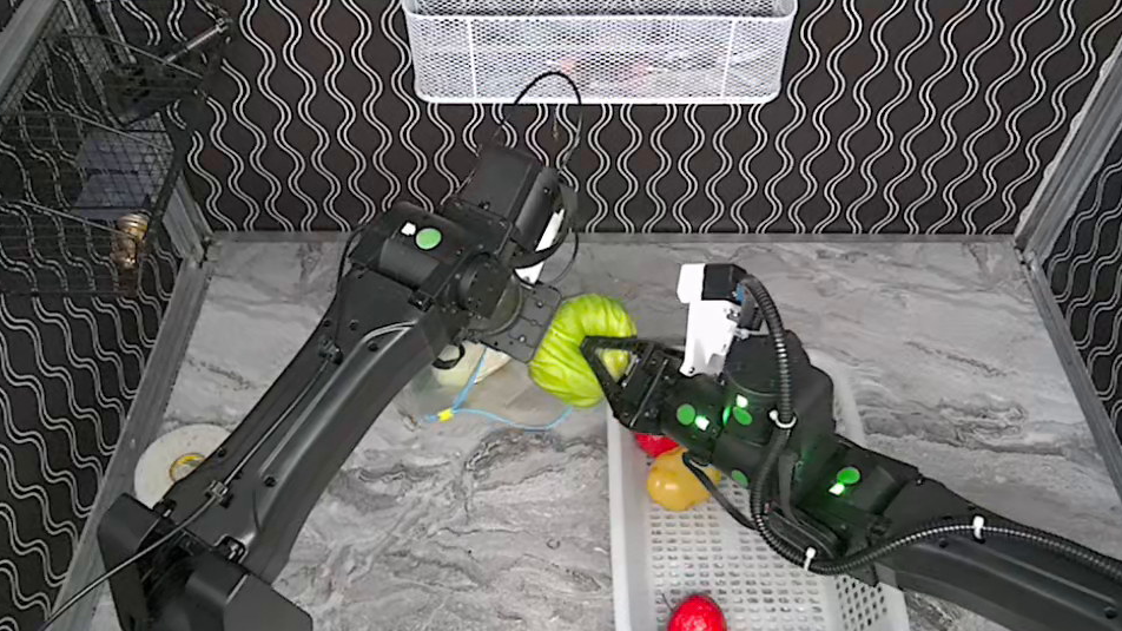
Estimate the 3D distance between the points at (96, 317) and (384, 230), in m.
0.65
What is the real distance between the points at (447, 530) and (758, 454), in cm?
46.2
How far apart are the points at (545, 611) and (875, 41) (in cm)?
75.3
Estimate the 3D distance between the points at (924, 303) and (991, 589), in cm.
71.4
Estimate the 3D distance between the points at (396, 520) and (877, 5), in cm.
79.9
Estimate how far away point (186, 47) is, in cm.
93.0
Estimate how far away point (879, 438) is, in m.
1.03
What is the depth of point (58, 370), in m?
0.95
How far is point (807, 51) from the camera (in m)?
1.06
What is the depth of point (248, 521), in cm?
45.5
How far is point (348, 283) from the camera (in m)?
0.53
